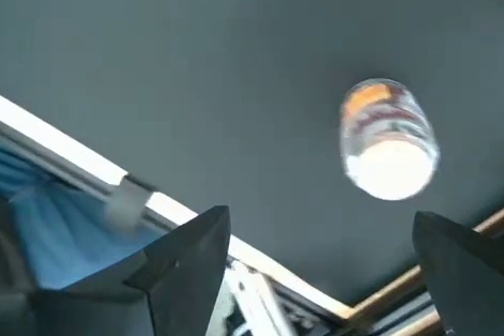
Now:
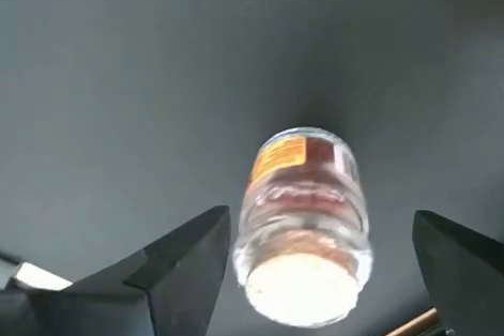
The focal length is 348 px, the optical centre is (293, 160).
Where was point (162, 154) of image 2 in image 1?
[277, 102]
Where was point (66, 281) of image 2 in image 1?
[191, 211]
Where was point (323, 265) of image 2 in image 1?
[412, 150]
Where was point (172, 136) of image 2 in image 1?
[287, 88]
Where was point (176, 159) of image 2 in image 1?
[287, 106]
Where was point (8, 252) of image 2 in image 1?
[146, 182]
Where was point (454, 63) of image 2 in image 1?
[492, 32]
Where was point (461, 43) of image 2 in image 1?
[497, 17]
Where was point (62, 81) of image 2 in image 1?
[215, 49]
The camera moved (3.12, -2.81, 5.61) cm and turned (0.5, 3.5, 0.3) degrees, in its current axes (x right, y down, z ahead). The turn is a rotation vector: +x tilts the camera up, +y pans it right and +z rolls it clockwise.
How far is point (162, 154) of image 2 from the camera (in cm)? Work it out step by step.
Same point in image 1: (277, 102)
Lens distortion: small
Corrected for the turn = (277, 102) rotated by (-0.5, -3.5, -0.3) degrees = (255, 105)
Disparity in x = 255 - 162 = 93 px
Pixels from centre = 255 - 293 = -38 px
Depth = (focal length × move right - pixels from centre × move ahead) / disparity = (348 × 3.12 - (-38) × 5.61) / 93 = (1085.76 - (-213.18)) / 93 = 1298.94 / 93 = 14.0 cm
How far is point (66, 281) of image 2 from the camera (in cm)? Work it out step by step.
Same point in image 1: (191, 211)
Lens distortion: small
Corrected for the turn = (191, 211) rotated by (-0.5, -3.5, -0.3) degrees = (168, 216)
Disparity in x = 168 - 66 = 102 px
Pixels from centre = 168 - 293 = -125 px
Depth = (focal length × move right - pixels from centre × move ahead) / disparity = (348 × 3.12 - (-125) × 5.61) / 102 = (1085.76 - (-701.25)) / 102 = 1787.01 / 102 = 17.5 cm
